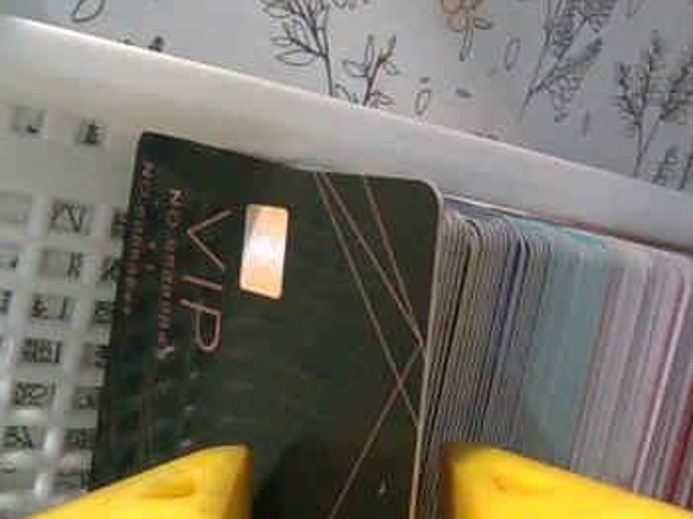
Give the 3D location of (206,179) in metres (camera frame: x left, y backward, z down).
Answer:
(0.019, -0.107, -0.011)

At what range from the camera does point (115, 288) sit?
0.127m

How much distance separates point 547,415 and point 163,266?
2.23 inches

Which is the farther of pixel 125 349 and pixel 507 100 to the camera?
pixel 507 100

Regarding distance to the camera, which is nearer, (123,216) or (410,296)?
(410,296)

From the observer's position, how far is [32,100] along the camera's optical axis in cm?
11.3

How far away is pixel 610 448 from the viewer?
11.0 cm

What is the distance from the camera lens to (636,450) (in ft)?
0.370

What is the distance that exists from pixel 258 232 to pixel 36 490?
0.067 meters

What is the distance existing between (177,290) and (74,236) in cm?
2.4

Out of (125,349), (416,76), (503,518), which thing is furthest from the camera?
(416,76)

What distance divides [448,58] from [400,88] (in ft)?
0.040

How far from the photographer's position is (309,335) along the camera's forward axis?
90 millimetres

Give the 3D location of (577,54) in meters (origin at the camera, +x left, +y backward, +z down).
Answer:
(-0.050, -0.166, -0.045)

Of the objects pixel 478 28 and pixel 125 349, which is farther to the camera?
pixel 478 28

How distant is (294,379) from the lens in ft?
0.302

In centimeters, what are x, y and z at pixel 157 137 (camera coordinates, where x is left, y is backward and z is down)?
(2.9, -11.8, -1.9)

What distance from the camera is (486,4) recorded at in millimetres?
151

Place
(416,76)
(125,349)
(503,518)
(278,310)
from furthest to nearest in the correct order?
(416,76), (125,349), (278,310), (503,518)

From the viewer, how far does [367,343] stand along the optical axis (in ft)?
0.274

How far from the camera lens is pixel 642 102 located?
0.588 feet

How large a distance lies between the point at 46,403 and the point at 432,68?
9.2cm

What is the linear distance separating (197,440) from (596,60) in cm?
11.9
